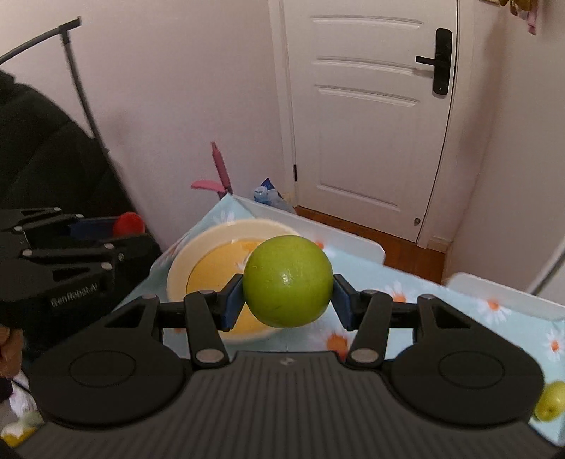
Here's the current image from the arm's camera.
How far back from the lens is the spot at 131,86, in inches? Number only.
23.8

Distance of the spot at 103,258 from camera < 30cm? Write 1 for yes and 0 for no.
1

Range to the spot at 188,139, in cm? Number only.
87.3

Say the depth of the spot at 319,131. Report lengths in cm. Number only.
126.4

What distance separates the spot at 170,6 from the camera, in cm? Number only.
57.8

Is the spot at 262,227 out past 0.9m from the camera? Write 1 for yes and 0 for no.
0

